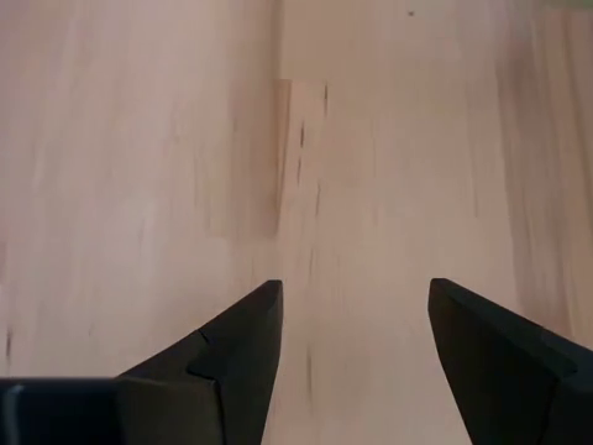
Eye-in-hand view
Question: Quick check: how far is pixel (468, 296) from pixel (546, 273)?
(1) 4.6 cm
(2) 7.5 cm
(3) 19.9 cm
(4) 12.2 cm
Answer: 4

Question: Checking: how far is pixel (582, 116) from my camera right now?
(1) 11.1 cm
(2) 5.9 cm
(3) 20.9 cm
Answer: 3

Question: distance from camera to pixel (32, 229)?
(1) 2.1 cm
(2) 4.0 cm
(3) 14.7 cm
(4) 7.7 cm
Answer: 3

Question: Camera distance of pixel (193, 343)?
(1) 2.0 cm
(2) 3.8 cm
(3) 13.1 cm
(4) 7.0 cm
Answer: 4

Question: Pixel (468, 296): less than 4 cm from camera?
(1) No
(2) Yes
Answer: 1

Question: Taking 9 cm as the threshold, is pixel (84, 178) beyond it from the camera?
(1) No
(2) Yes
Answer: 2

